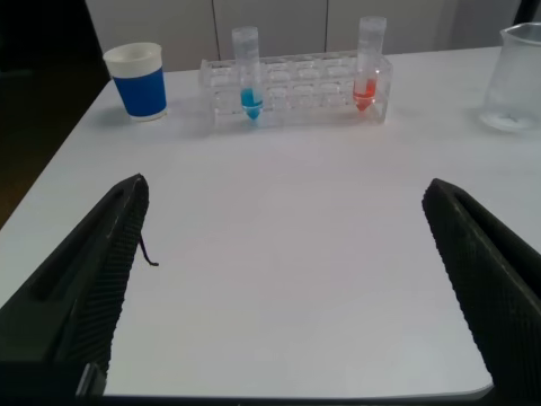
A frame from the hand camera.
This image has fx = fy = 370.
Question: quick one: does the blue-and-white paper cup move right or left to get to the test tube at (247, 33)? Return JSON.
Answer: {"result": "right"}

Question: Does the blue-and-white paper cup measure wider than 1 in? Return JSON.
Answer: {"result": true}

